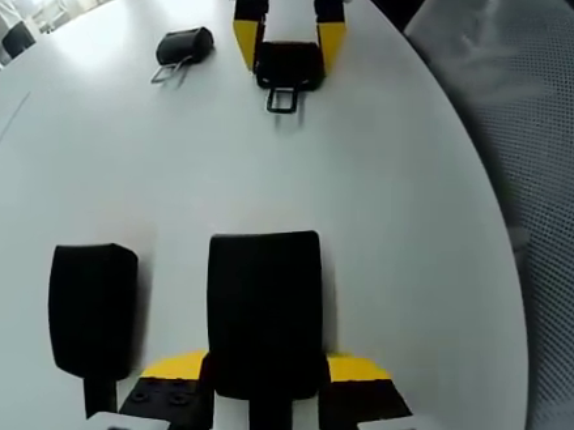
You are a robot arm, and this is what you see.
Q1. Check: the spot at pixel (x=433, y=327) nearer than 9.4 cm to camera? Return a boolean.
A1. false

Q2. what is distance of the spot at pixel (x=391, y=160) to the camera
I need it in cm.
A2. ~18.2 cm

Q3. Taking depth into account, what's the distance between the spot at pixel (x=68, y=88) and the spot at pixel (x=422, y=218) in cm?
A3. ~42.3 cm

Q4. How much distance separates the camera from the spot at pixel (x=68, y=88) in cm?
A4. ~25.5 cm

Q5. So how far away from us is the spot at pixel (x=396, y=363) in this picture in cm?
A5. ~12.6 cm

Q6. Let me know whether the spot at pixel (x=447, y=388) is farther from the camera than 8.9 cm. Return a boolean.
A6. true

